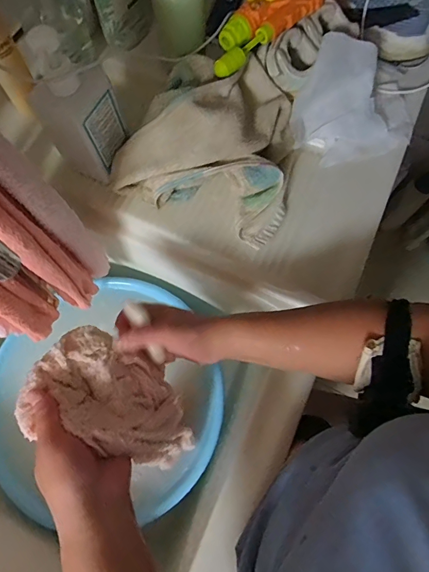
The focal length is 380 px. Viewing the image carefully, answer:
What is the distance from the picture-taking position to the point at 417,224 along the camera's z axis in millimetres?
1532

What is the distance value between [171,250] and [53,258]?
0.573 feet

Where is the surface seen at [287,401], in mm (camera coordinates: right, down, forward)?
(88, 140, 477)

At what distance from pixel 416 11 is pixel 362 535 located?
0.62m

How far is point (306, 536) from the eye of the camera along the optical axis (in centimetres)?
27.0

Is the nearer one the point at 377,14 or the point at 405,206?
the point at 377,14

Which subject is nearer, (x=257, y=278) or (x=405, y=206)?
(x=257, y=278)

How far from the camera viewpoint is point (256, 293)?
0.53 m

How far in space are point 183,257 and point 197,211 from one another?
0.232ft

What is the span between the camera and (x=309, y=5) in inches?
19.60

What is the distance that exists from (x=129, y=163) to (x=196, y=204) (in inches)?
4.00

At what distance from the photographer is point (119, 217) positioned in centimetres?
52.7

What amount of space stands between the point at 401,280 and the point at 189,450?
1448 mm

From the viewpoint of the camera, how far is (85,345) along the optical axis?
37.0cm

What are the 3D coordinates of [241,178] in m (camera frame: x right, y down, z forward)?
(0.034, -0.134, 0.469)

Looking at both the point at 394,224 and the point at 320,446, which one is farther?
the point at 394,224

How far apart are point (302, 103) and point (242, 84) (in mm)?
87

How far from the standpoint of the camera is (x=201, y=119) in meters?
0.45

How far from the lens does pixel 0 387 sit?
578 millimetres

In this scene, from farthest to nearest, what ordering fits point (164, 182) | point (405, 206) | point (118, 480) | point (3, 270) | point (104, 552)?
point (405, 206) → point (164, 182) → point (118, 480) → point (104, 552) → point (3, 270)

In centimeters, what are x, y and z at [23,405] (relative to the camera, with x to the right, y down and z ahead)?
(-17.0, 10.6, 34.4)

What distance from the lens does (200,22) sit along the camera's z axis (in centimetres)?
48.5

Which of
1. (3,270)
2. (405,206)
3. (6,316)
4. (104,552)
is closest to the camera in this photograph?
(3,270)
